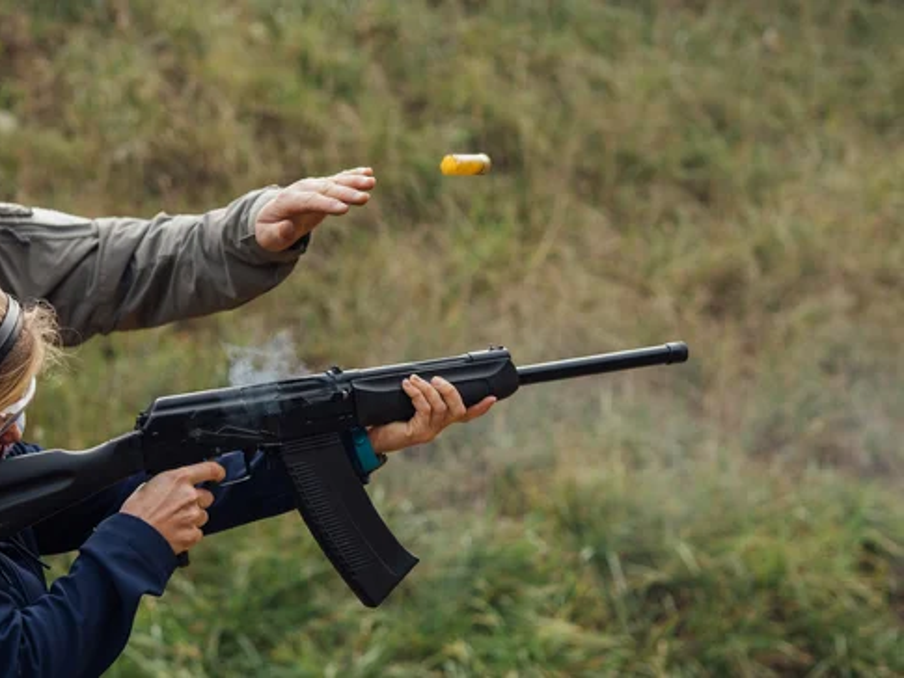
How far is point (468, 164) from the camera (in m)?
5.87
